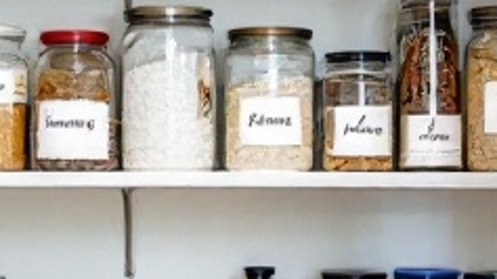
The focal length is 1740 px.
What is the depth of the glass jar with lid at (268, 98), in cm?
255.7
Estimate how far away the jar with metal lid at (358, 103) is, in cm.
256.1
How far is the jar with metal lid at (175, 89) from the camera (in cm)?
255.7
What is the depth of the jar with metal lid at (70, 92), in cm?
254.9
